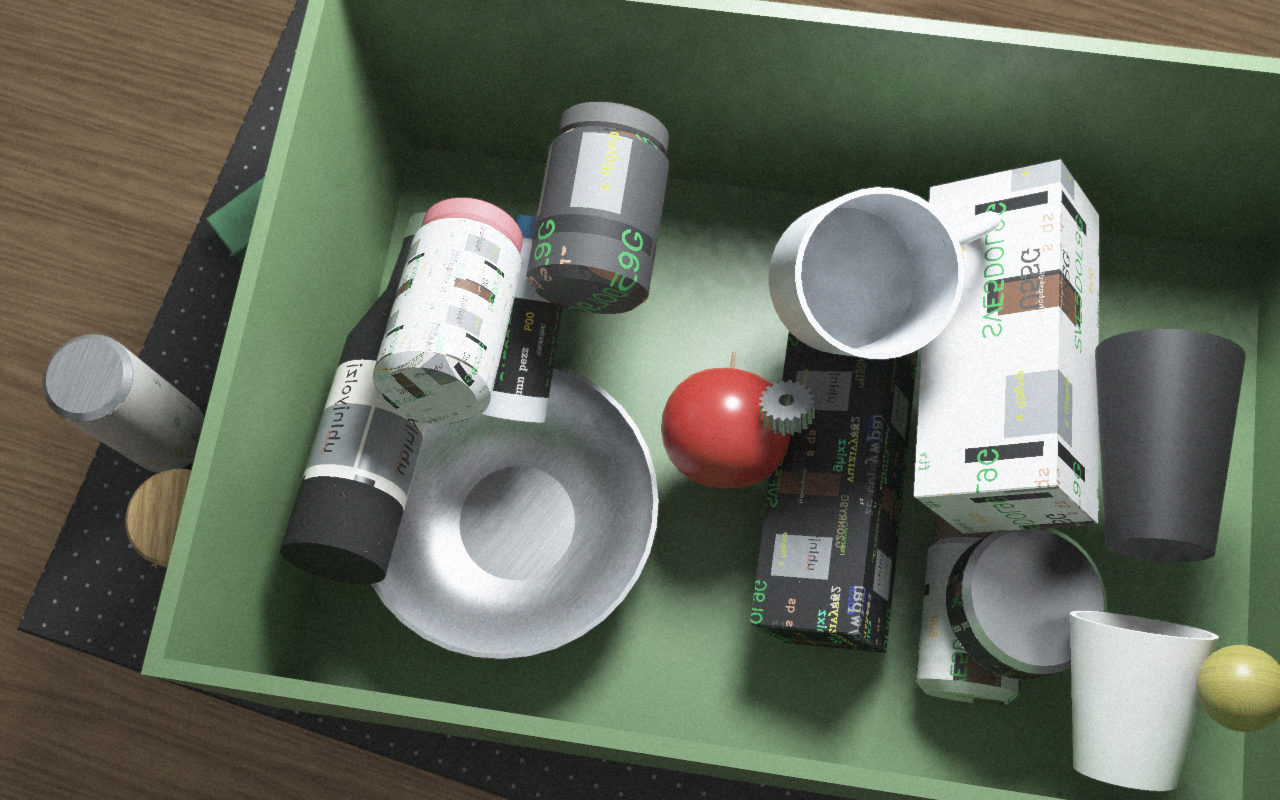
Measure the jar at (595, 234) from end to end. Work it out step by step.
True size ≈ 12.0 cm
Edge pixels: (583, 311), (616, 103)
Size in the image = √((616 − 583)² + (311 − 103)²) = 211 px
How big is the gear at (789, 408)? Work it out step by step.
True size ≈ 3.0 cm
Edge pixels: (760, 408), (814, 408)
Size in the image = 814 − 760 = 54 px
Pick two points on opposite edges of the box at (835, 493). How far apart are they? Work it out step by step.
True size ≈ 8.5 cm
Edge pixels: (768, 485), (901, 501)
Size in the image = √((901 − 768)² + (501 − 485)²) = 134 px
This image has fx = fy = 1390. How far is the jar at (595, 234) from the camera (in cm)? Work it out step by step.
Distance = focal length × true size / size in the image = 1390 × 12.0 / 211 = 79.1 cm
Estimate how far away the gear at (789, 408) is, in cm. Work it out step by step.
Distance = focal length × true size / size in the image = 1390 × 3.0 / 54 = 77.2 cm
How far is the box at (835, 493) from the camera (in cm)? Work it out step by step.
Distance = focal length × true size / size in the image = 1390 × 8.5 / 134 = 88.2 cm
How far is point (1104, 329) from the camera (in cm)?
92.0
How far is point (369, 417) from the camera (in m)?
0.790
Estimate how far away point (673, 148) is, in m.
0.919
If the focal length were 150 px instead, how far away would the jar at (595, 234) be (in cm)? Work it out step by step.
Distance = focal length × true size / size in the image = 150 × 12.0 / 211 = 8.5 cm
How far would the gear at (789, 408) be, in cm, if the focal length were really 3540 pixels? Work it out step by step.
Distance = focal length × true size / size in the image = 3540 × 3.0 / 54 = 196.7 cm
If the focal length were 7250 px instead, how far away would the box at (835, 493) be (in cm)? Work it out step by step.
Distance = focal length × true size / size in the image = 7250 × 8.5 / 134 = 459.9 cm
